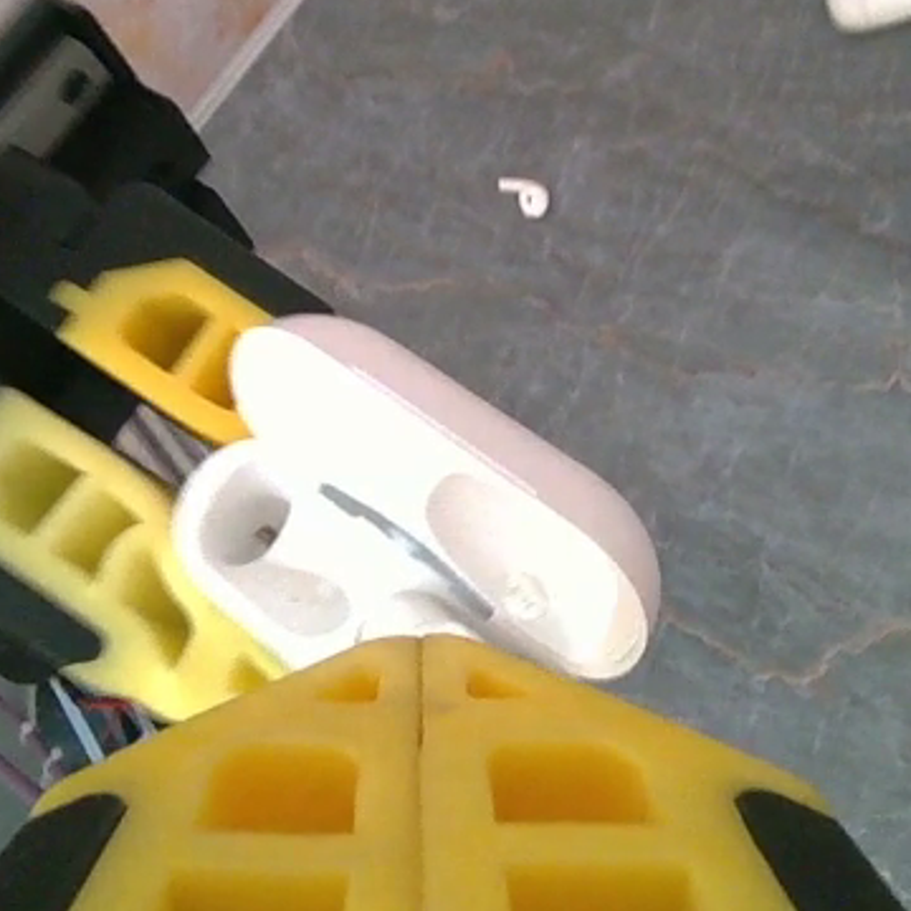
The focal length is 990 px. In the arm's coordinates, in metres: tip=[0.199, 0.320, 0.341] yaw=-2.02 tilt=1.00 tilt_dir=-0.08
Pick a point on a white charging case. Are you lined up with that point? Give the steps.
White charging case: pixel (383, 507)
Going straight down, the gripper lands at: (883, 752)
Offset right in the image ≈ -0.015 m
Offset up in the image ≈ 0.023 m
Image right, in the arm's axes = (cos(yaw), sin(yaw)) = (cos(-2.02), sin(-2.02)) = (-0.434, -0.901)
Image up, in the arm's axes = (-sin(yaw), cos(yaw)) = (0.901, -0.434)
Move = offset right × image right + offset up × image up = -0.015 × (-0.434, -0.901) + 0.023 × (0.901, -0.434) = (0.027, 0.004) m
New position = tip + move = (0.199, 0.320) + (0.027, 0.004) = (0.226, 0.324) m
Length of the move = √(0.027² + 0.004²) = 0.027 m
Lined up (within 0.02 m)? 0.027 ≥ 0.02, so no
